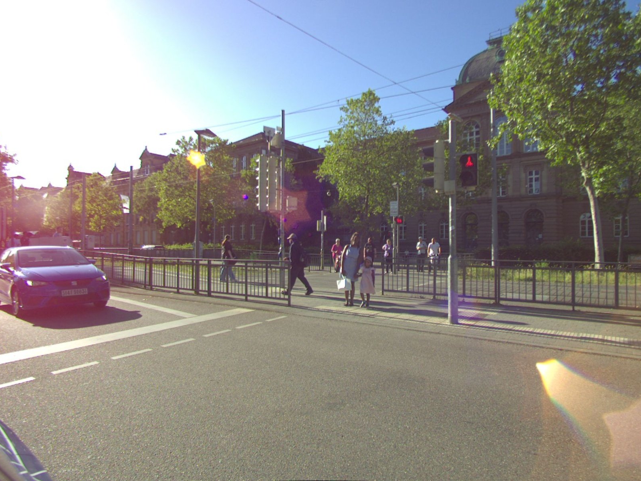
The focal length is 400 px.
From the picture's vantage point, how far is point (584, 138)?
49.0 feet

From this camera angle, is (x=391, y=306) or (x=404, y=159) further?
(x=404, y=159)

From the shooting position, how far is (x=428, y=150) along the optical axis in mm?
7007

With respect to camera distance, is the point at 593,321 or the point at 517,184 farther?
the point at 517,184

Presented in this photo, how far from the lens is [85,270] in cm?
933

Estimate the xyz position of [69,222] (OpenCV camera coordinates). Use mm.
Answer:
(-40526, -2890, 64954)

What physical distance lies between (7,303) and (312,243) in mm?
43961

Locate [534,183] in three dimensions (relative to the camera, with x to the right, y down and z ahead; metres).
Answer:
(29.09, -7.56, 54.09)

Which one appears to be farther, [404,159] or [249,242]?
[249,242]

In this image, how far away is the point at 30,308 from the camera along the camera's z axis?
26.6ft

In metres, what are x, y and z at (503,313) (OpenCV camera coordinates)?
(3.65, 1.40, 7.95)

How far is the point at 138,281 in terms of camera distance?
1483 cm

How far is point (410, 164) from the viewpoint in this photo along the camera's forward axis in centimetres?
3274

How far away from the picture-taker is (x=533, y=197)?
4465cm

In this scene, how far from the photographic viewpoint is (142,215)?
76.5 metres

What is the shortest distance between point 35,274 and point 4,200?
66674mm

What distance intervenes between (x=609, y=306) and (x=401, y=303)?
4.65 m

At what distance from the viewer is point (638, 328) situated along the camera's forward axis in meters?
6.43

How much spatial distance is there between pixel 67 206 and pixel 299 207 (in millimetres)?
71639

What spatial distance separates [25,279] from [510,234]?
2298 inches

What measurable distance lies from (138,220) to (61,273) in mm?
75259

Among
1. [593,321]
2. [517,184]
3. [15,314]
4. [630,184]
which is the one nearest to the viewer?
[593,321]

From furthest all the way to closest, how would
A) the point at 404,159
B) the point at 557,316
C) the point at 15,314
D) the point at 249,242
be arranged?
the point at 249,242
the point at 404,159
the point at 15,314
the point at 557,316
